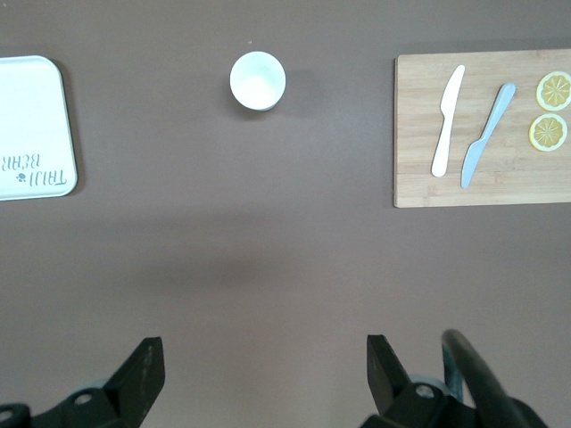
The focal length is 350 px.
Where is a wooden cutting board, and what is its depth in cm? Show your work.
Location: (514, 173)
Edge pixels: (480, 52), (484, 204)
Size in pixels = √((484 − 480)² + (204 − 52)²) = 152 px
Physical size ≈ 24.0 cm
Distance from the camera = focal length × physical size / size in pixels = 350 × 24.0 / 152 = 55.3 cm
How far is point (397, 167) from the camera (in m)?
0.559
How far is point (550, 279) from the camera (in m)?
0.592
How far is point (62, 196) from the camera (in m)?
0.574
